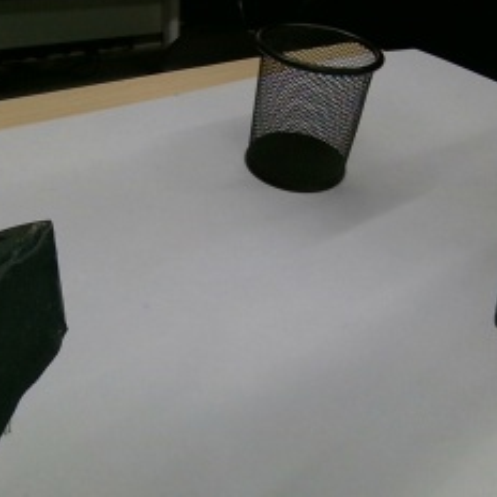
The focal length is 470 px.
<question>Tell me how long the cup is, end to end.
a) 2 inches
b) 11 inches
c) 5 inches</question>
<answer>c</answer>
<question>Compared to 1.4 inches, is the cup wider?
a) No
b) Yes</question>
<answer>b</answer>
<question>At what distance from the camera does the cup appear?
a) 28 inches
b) 6 inches
c) 13 inches</question>
<answer>c</answer>
